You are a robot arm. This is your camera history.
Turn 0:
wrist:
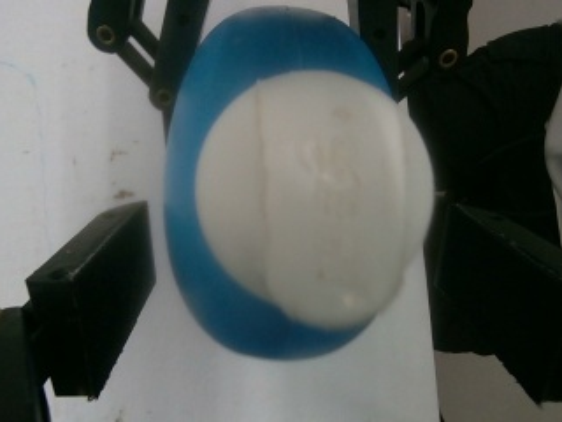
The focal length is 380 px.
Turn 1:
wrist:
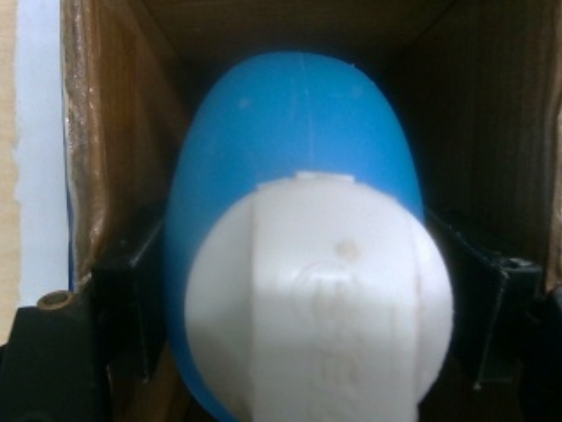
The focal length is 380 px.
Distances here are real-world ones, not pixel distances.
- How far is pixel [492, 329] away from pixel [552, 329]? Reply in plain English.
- Roughly 0.009 meters.
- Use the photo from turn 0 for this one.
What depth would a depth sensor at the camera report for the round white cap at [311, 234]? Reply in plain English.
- 0.074 meters, roughly.
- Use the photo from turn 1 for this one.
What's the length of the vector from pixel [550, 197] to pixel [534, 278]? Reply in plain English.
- Close to 0.022 meters.
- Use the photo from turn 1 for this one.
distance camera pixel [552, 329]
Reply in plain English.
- About 0.063 meters.
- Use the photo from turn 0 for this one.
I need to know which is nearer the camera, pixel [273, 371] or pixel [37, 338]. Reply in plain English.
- Pixel [37, 338] is in front.
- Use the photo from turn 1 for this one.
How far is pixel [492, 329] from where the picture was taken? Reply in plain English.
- The depth is 0.069 meters.
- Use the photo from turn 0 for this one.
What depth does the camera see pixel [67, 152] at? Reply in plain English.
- I'd estimate 0.296 meters.
